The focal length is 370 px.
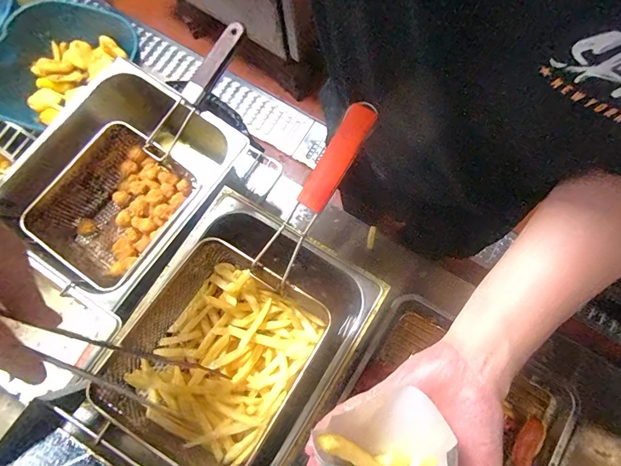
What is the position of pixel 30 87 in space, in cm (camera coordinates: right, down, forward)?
(-54.3, -28.2, 79.1)

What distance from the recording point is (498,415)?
0.875 ft

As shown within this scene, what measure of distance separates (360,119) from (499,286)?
23.2 cm

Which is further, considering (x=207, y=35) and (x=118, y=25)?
(x=207, y=35)

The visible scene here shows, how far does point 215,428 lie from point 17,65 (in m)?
0.764

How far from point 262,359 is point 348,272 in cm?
16.6

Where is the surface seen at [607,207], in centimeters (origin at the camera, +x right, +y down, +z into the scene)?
(25.1, -2.2, 29.7)

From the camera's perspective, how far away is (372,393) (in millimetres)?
295

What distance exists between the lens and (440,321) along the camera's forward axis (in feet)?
2.099

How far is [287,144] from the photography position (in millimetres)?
1649

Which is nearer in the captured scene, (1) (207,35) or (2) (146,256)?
(2) (146,256)

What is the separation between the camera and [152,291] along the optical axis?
0.514m

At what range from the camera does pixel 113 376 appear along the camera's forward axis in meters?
0.450

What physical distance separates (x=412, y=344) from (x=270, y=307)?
0.949 ft

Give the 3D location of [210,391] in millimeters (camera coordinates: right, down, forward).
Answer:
(-121, 196, 458)

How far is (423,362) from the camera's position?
293mm

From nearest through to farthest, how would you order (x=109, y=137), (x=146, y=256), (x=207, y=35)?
(x=146, y=256)
(x=109, y=137)
(x=207, y=35)

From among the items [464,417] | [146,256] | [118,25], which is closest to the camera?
[464,417]

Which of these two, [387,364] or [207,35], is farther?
[207,35]

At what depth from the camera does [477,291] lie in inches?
12.88

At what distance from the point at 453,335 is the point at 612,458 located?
0.410 m

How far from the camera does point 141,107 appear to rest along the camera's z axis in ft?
2.082

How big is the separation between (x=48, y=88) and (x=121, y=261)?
41.4cm
